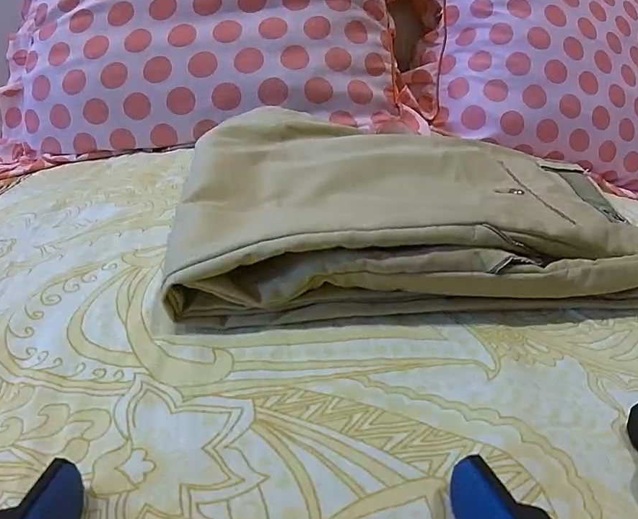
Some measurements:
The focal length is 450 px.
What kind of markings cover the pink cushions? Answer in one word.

Dots

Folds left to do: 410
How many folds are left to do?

There are 410 folds left to do.

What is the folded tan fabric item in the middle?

It looks like a folded pair of pants.

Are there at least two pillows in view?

Yes, there are two pillows at the back.

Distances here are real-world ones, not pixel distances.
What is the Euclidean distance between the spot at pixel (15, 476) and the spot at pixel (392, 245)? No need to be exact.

16 cm

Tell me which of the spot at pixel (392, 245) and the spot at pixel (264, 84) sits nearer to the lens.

the spot at pixel (392, 245)

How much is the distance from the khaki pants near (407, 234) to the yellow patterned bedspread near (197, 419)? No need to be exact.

11 cm

